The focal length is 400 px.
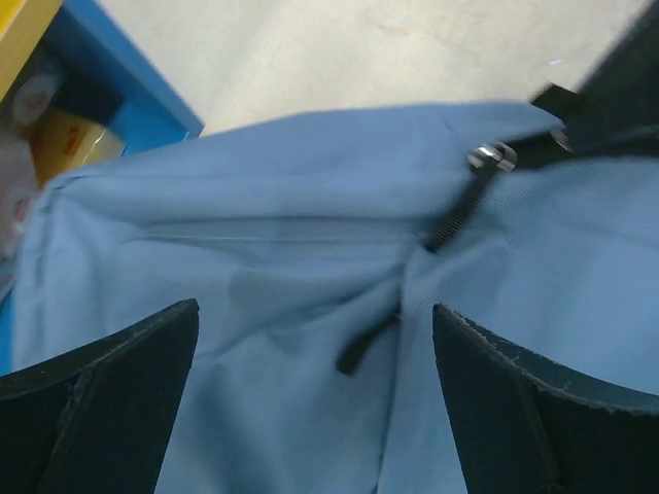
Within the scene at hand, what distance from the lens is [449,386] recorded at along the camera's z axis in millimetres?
128

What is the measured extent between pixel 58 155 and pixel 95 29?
0.107 metres

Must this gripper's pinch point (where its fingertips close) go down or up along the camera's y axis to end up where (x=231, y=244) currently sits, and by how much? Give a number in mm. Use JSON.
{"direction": "up", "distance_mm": 27}

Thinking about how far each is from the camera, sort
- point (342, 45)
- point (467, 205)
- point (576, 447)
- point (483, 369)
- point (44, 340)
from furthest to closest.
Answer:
point (342, 45), point (44, 340), point (467, 205), point (483, 369), point (576, 447)

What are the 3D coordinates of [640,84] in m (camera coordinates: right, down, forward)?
(0.087, -0.047, 0.114)

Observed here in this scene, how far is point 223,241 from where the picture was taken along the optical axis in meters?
0.199

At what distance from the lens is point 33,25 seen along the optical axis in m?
0.158

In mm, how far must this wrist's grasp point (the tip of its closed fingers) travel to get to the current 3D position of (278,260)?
55

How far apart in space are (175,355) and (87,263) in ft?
0.374

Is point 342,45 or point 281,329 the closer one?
point 281,329

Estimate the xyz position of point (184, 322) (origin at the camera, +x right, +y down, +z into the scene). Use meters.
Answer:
(-0.052, 0.025, 0.136)

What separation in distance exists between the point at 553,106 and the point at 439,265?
0.269 ft

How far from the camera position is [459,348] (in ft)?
0.388

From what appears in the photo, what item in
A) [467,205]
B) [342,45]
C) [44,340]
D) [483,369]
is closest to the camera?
[483,369]

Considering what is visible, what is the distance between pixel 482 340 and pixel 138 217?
0.172 metres

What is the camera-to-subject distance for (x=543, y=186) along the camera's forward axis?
0.188m

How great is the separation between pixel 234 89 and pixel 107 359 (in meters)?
0.250

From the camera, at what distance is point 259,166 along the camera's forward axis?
19.9 cm

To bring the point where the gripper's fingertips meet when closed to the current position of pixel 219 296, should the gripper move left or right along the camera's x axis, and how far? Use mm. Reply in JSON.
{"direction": "left", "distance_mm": 48}

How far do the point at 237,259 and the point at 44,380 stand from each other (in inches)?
4.74

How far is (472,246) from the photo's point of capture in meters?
0.190

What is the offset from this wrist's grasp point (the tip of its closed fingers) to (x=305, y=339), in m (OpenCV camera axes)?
(-0.007, 0.019, 0.050)

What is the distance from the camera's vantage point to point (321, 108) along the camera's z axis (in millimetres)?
286

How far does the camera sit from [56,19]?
182 mm

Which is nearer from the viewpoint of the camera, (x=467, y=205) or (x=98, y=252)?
(x=467, y=205)

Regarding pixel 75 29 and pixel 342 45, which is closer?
pixel 75 29

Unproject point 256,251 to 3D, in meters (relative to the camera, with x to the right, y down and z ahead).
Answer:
(-0.039, 0.001, 0.197)
